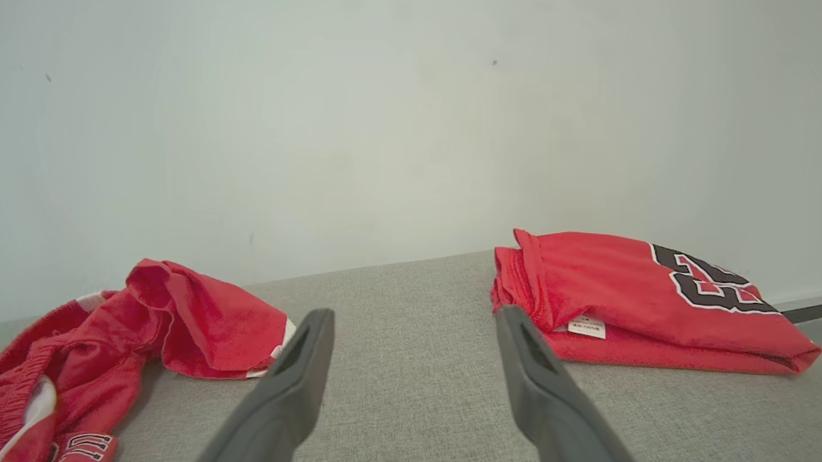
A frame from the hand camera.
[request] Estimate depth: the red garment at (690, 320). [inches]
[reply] 11.0 inches
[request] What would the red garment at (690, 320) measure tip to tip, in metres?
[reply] 0.204 metres
